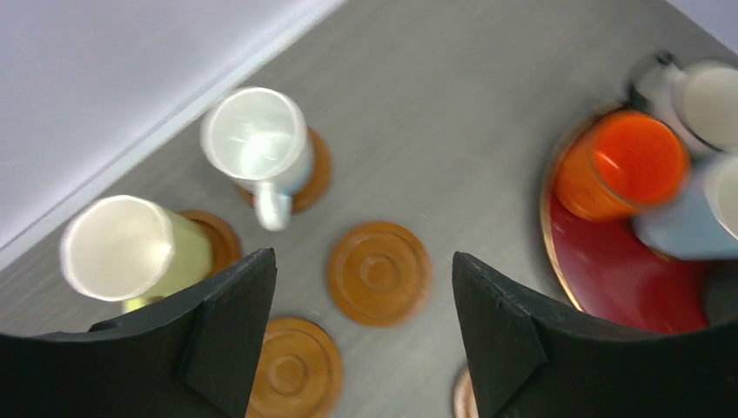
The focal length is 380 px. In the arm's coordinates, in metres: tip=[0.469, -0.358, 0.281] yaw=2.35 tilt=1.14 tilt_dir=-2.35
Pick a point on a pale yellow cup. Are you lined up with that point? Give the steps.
Pale yellow cup: pixel (130, 248)
Going straight down, the gripper lands at: (368, 292)
Error right in the picture ~ -0.203 m
Error up in the picture ~ 0.031 m
Picture right, in the arm's axes = (cos(yaw), sin(yaw)) = (cos(2.35), sin(2.35)) = (-0.703, 0.711)
Picture up, in the arm's axes = (-sin(yaw), cos(yaw)) = (-0.711, -0.703)
Move = error right * picture right + error up * picture up = -0.203 * (-0.703, 0.711) + 0.031 * (-0.711, -0.703) = (0.121, -0.166) m
Target = tip + move = (0.469, -0.358) + (0.121, -0.166) = (0.590, -0.524) m
Length of the move = sqrt(0.121**2 + (-0.166)**2) = 0.205 m
Lined up (within 0.02 m)? 0.205 >= 0.02, so no
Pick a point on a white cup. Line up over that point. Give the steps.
White cup: pixel (257, 139)
Going straight down, the gripper lands at: (368, 292)
Error right in the picture ~ -0.114 m
Error up in the picture ~ 0.149 m
Picture right, in the arm's axes = (cos(yaw), sin(yaw)) = (cos(2.35), sin(2.35)) = (-0.703, 0.711)
Picture up, in the arm's axes = (-sin(yaw), cos(yaw)) = (-0.711, -0.703)
Move = error right * picture right + error up * picture up = -0.114 * (-0.703, 0.711) + 0.149 * (-0.711, -0.703) = (-0.026, -0.186) m
Target = tip + move = (0.469, -0.358) + (-0.026, -0.186) = (0.443, -0.544) m
Length of the move = sqrt((-0.026)**2 + (-0.186)**2) = 0.188 m
Already lined up (within 0.02 m)? 0.188 >= 0.02, so no
